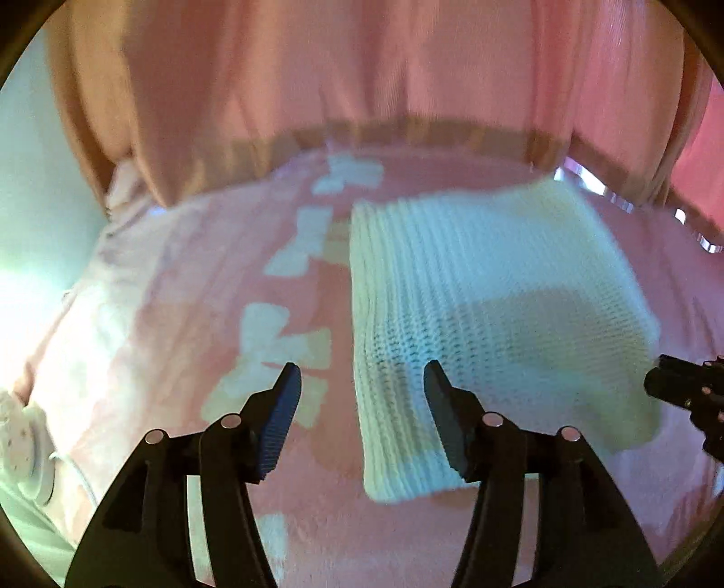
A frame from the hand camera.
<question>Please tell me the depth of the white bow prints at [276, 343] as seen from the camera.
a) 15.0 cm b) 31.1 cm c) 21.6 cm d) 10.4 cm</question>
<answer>c) 21.6 cm</answer>
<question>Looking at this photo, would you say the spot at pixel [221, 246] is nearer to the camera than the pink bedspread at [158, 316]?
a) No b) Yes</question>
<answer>a) No</answer>
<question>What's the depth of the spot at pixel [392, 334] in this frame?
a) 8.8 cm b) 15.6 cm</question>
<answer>b) 15.6 cm</answer>
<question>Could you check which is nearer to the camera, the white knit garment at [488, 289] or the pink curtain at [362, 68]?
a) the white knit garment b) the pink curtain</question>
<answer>a) the white knit garment</answer>
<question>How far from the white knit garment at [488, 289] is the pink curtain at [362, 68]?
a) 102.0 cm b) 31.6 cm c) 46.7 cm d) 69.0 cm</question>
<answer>b) 31.6 cm</answer>
